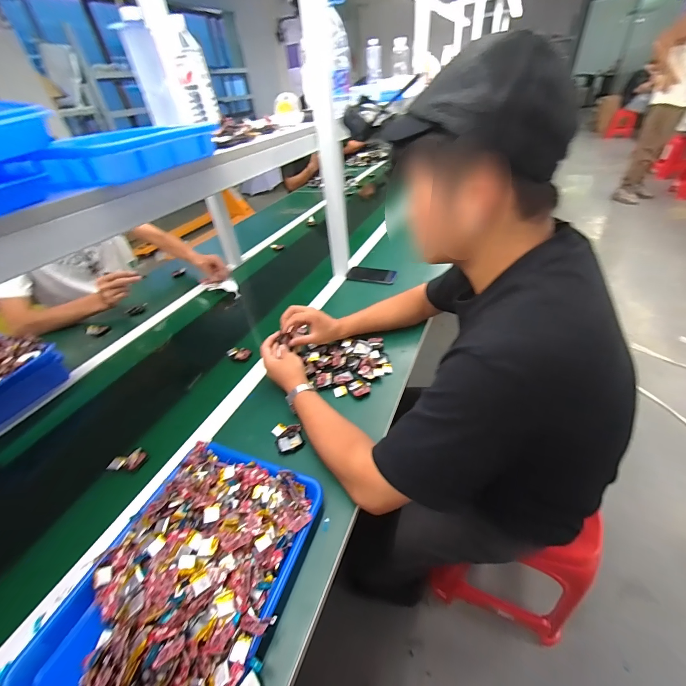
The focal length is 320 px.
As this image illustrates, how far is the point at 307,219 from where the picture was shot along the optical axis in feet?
4.777

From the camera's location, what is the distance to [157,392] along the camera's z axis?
3.269ft

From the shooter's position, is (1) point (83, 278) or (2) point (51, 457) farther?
(1) point (83, 278)

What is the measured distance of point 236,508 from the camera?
47.3cm

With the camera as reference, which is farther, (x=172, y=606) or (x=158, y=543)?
(x=158, y=543)

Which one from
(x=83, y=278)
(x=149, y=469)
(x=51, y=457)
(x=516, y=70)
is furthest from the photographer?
(x=83, y=278)

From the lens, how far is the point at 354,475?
0.453 m

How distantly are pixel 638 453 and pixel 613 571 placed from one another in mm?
429

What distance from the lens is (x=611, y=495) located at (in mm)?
1071

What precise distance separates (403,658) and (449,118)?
119.6 cm

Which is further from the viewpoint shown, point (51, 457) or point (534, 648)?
point (534, 648)

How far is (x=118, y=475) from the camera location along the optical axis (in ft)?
1.853

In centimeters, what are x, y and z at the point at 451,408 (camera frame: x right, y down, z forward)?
(13.1, 7.9, 38.9)

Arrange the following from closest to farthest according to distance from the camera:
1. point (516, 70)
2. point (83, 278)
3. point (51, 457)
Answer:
point (516, 70) < point (51, 457) < point (83, 278)

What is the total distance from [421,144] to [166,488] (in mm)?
604

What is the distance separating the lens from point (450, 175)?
0.384m

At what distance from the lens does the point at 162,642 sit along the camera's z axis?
0.335 meters

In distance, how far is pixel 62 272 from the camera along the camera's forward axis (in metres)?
1.053

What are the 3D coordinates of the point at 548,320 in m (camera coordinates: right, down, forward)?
(0.238, -0.026, 0.374)

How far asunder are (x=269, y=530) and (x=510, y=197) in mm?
510

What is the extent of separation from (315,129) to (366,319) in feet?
1.590

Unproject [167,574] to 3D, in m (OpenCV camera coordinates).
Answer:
(-0.204, 0.269, 0.375)

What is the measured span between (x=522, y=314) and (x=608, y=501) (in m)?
1.132
